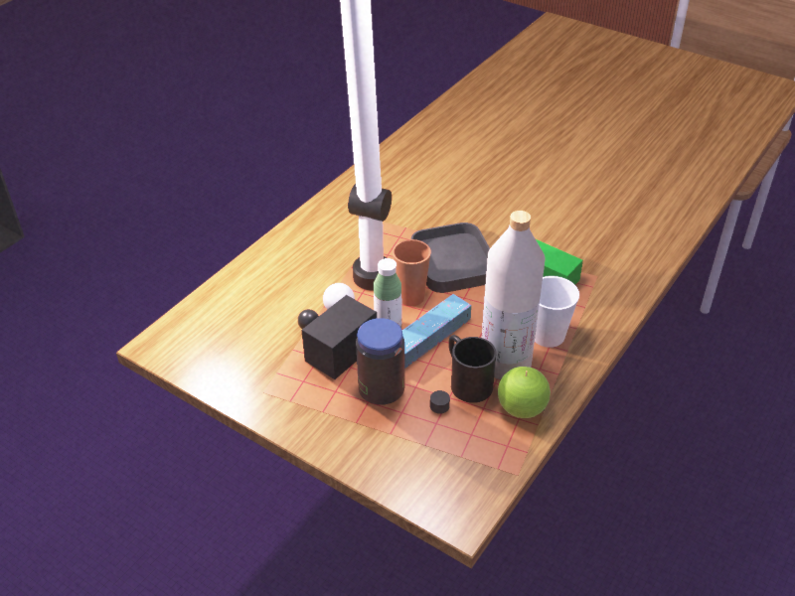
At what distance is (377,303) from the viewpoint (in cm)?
160.0

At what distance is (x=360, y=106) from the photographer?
1.471 meters

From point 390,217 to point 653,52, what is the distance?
96.5cm

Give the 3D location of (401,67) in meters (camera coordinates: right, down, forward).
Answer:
(0.019, -1.002, 4.058)

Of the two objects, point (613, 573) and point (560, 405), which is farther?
point (613, 573)

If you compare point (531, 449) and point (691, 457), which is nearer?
point (531, 449)

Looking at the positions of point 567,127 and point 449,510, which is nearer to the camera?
point 449,510

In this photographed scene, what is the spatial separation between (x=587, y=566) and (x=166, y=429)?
1174 mm

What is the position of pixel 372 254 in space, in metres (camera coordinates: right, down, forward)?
(-0.046, -0.078, 1.694)

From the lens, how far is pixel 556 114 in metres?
2.189

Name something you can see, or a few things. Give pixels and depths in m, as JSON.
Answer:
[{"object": "jar", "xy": [381, 361], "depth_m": 1.453}, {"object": "box", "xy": [335, 336], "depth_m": 1.541}]

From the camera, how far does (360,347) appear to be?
1.466 m

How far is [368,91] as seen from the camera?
1454mm

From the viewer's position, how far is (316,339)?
5.044 feet

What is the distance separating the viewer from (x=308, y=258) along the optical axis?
1.808m

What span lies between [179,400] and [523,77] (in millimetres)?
1293

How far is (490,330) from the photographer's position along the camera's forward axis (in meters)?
1.512

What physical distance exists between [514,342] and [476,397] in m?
0.110
